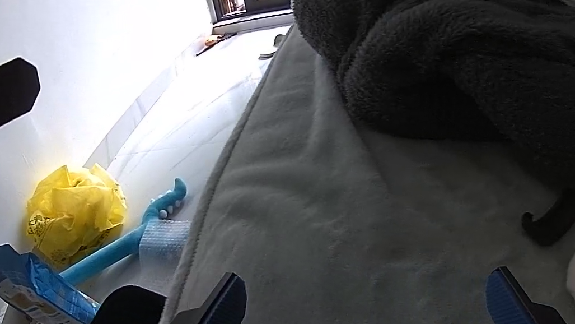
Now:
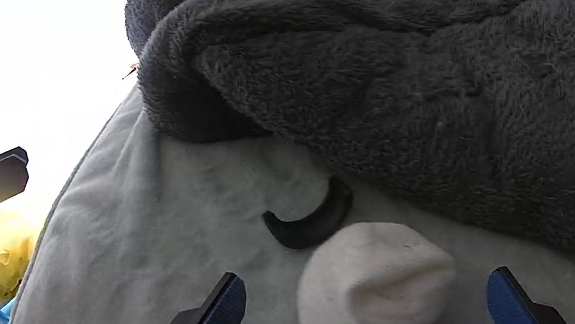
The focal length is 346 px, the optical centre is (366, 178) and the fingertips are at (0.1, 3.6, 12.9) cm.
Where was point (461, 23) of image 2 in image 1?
out of view
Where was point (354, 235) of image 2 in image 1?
out of view
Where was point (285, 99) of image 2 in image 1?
[549, 119]
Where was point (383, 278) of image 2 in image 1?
out of view
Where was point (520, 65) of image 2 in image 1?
out of view
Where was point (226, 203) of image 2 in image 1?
[464, 201]
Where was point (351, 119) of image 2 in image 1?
out of view
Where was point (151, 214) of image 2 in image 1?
[392, 207]
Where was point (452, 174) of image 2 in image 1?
out of view
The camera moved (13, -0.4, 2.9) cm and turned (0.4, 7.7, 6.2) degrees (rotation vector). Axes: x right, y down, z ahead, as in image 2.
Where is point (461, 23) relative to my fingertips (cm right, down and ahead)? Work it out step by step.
Same point in image 1: out of view, so can't triangulate
Estimated depth ~ 21.4 cm
Right of the camera ~ 6.5 cm
Down from the camera ~ -10.6 cm
From the fingertips = (right, down, depth) - fingertips = (6.5, -10.6, 21.4) - (0.1, 3.6, 12.9) = (6.4, -14.2, 8.5) cm
If I closed now, would that point be between the fingertips? no
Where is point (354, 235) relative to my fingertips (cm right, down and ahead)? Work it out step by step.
Same point in image 1: out of view, so can't triangulate
Estimated depth ~ 13.9 cm
Right of the camera = (x - centre x) * depth / focal length = (354 - 366) * 13.9 / 346 = -0.5 cm
Down from the camera = (y - centre y) * depth / focal length = (235 - 178) * 13.9 / 346 = 2.3 cm
From the fingertips = (right, down, depth) - fingertips = (-0.5, 2.3, 13.9) - (0.1, 3.6, 12.9) = (-0.6, -1.3, 1.0) cm
If I closed now, would that point be between the fingertips? maybe
